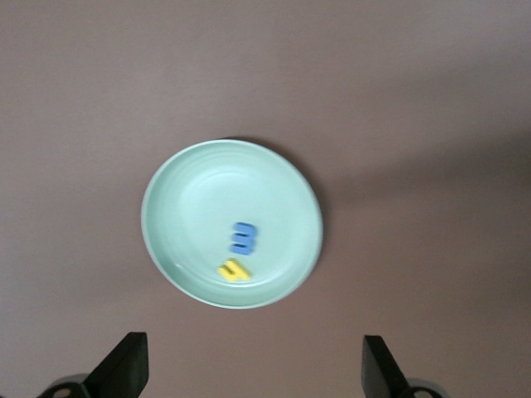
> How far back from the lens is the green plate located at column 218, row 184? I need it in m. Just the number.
0.406
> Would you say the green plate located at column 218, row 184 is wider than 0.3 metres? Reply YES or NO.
NO.
